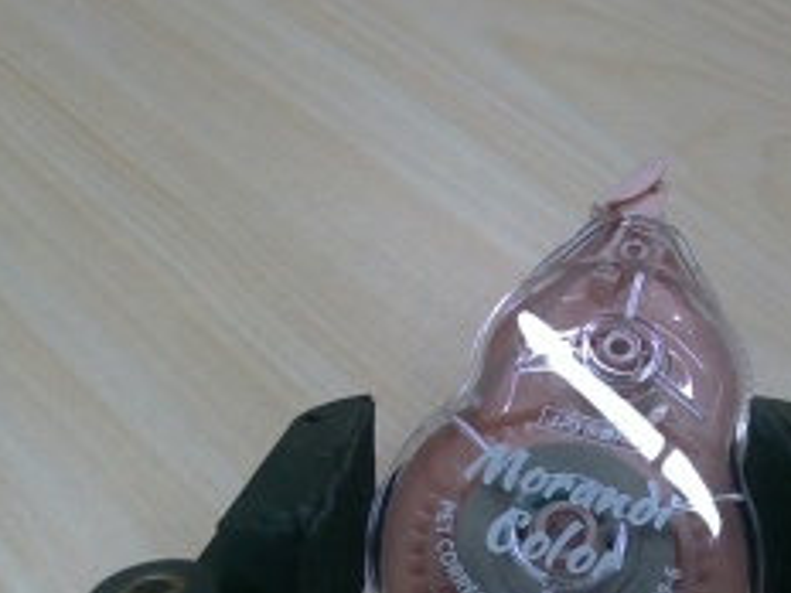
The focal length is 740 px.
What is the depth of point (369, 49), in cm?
19.5
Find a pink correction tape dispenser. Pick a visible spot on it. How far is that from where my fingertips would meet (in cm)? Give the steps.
Where the fingertips would meet: pixel (555, 445), depth ≈ 11.2 cm
Pink correction tape dispenser: pixel (564, 546), depth ≈ 7.9 cm
Ahead = object depth − fingertip depth = 7.9 − 11.2 = -3.3 cm
Right of the fingertips ≈ -0.2 cm
Down from the fingertips ≈ 0.9 cm
Straight-line distance = √(ahead² + right² + down²) = √((-3.3)² + (-0.2)² + 0.9²) = 3.4 cm
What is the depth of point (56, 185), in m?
0.174
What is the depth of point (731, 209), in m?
0.169
